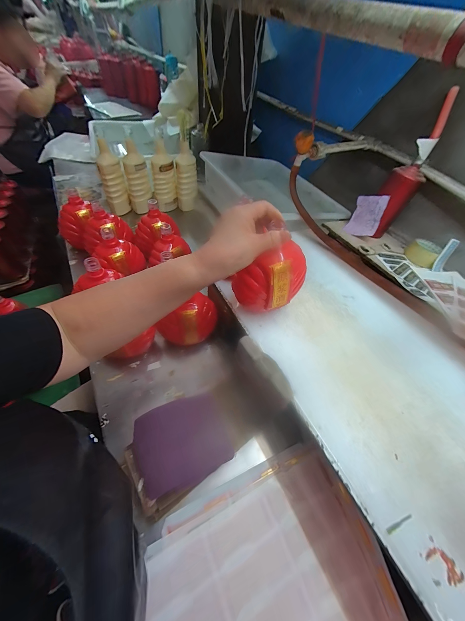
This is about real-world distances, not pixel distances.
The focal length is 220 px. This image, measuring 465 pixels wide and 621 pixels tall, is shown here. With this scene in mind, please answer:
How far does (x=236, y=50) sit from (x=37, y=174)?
3.509 ft

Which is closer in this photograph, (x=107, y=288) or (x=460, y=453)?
(x=107, y=288)

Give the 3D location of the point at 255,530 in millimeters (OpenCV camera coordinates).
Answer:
(36, 336, 337)

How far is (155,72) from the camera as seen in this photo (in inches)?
45.34

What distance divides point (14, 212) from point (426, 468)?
1.473 m

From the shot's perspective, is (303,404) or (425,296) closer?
(303,404)

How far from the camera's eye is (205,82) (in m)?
0.712

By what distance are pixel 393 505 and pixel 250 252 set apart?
360 mm

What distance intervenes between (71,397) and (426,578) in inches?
26.54

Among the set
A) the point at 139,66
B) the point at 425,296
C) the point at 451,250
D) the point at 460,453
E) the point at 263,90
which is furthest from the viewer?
the point at 139,66

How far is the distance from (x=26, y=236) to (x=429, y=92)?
1.538 metres

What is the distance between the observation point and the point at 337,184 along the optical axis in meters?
0.927

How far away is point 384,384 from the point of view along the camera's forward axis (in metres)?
0.372

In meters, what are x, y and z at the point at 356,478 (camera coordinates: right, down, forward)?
(0.160, 0.217, 0.285)

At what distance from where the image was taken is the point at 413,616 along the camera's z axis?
0.764 feet

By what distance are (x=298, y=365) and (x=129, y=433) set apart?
0.327m

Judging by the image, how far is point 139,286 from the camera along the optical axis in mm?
288

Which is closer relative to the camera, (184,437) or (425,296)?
(184,437)

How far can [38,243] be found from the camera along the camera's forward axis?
1.078 metres

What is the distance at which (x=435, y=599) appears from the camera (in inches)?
8.81

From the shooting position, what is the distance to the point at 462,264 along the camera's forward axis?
2.045 ft

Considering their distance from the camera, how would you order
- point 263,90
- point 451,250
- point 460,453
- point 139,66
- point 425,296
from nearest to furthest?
point 460,453 → point 425,296 → point 451,250 → point 263,90 → point 139,66

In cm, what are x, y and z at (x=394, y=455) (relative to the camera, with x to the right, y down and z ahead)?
(22.6, 20.3, 30.8)
